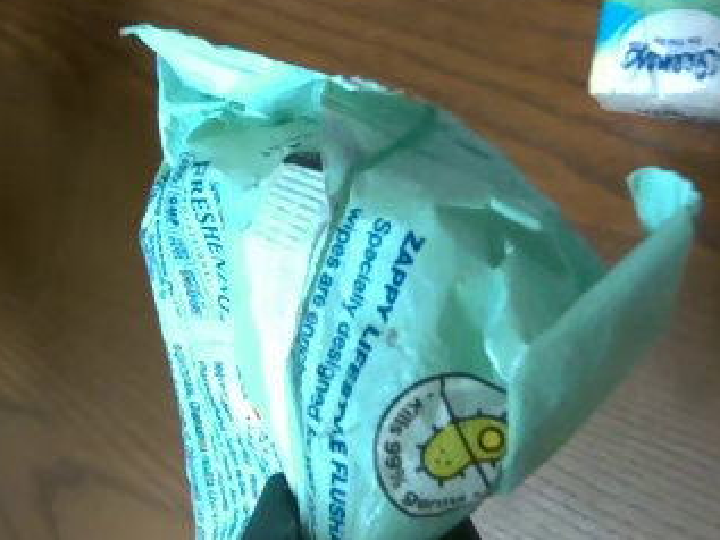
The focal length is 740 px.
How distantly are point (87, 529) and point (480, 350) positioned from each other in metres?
0.360

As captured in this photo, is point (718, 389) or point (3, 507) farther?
point (3, 507)

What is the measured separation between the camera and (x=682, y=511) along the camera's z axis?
0.763 feet

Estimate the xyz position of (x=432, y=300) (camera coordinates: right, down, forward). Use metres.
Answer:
(0.006, 0.003, 0.064)

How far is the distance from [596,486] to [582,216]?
0.298 feet

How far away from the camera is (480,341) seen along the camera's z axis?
64 mm

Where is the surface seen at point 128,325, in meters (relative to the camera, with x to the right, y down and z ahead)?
(-0.117, 0.028, 0.367)

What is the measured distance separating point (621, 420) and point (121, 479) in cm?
24.0

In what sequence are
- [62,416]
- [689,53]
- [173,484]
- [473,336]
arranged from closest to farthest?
[473,336] → [689,53] → [173,484] → [62,416]

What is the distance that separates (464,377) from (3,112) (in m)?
0.455

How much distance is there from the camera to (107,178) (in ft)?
1.269

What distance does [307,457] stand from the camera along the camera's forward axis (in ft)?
0.227

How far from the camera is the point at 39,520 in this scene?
38.9cm

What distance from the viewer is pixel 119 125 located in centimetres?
38.7

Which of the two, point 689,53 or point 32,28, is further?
point 32,28

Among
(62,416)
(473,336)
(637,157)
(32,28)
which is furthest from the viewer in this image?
(32,28)

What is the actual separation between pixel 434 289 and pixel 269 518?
3.2cm

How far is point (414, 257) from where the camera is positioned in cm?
6.4

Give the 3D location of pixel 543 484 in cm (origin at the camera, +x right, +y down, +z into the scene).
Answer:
(6.3, 7.4, 25.6)

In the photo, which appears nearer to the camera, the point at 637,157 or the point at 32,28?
the point at 637,157

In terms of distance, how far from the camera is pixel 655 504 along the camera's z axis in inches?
9.32

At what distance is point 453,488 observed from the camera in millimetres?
65

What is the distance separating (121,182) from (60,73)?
0.299 ft
